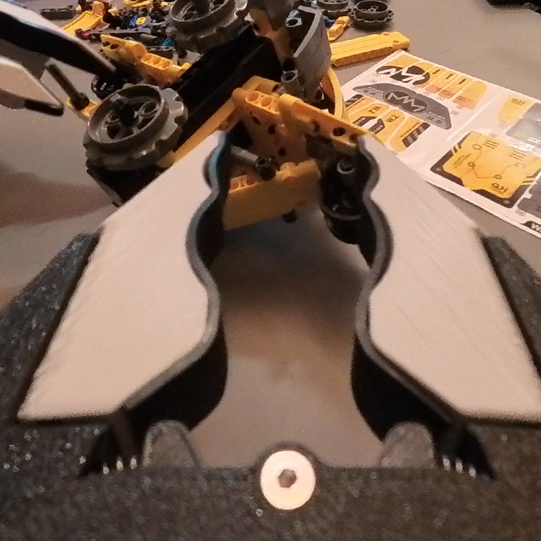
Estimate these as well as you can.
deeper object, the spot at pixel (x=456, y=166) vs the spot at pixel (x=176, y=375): the spot at pixel (x=456, y=166)
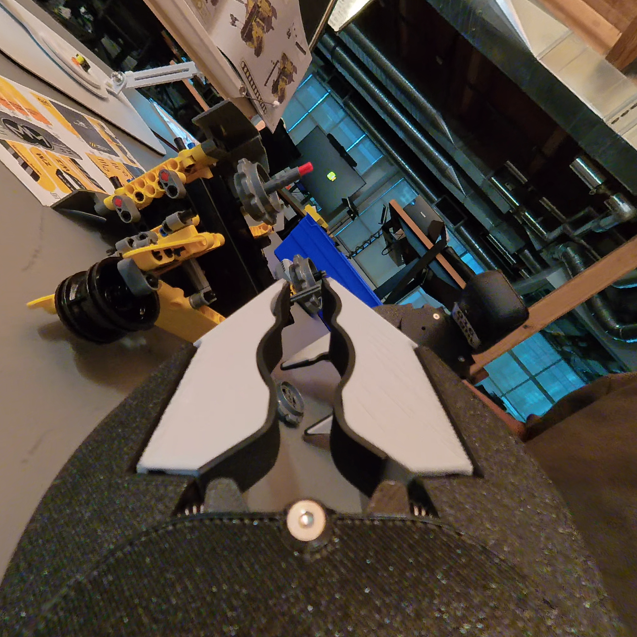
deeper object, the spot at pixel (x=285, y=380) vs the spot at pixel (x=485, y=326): the spot at pixel (x=285, y=380)
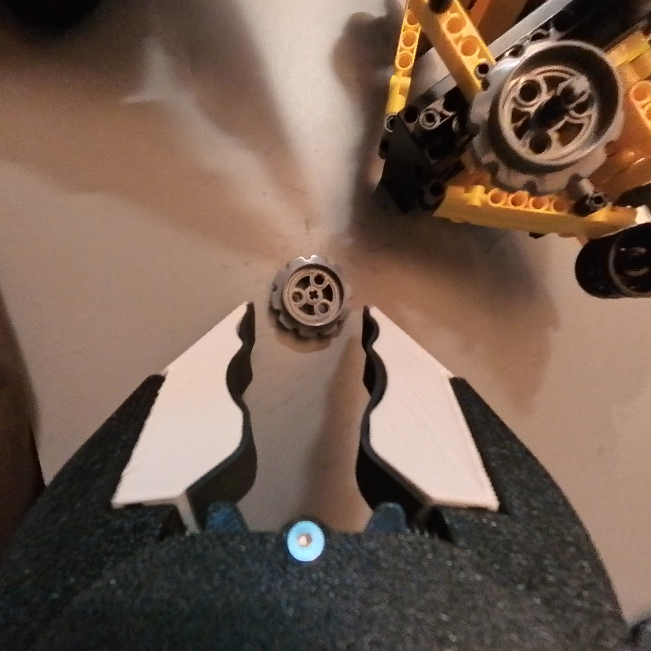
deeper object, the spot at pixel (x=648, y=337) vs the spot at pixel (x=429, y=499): the spot at pixel (x=648, y=337)
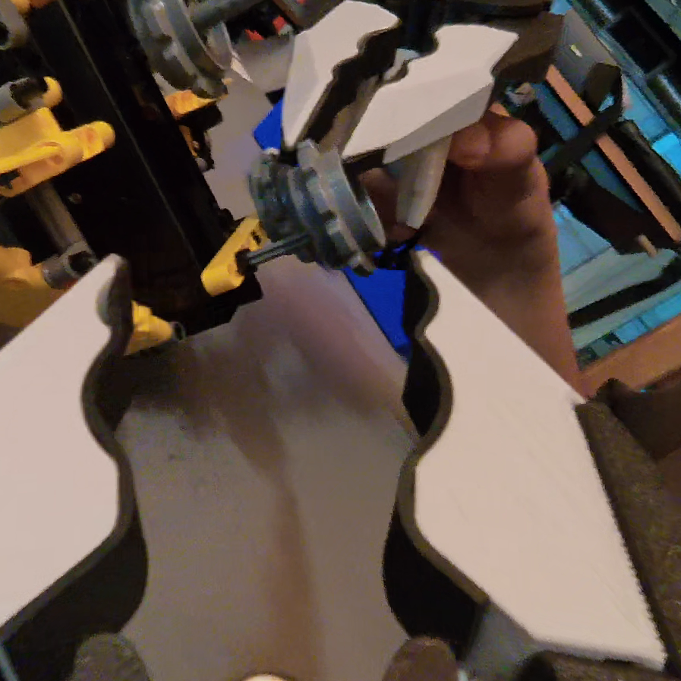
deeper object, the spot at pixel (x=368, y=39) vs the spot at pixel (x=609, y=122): the spot at pixel (x=609, y=122)
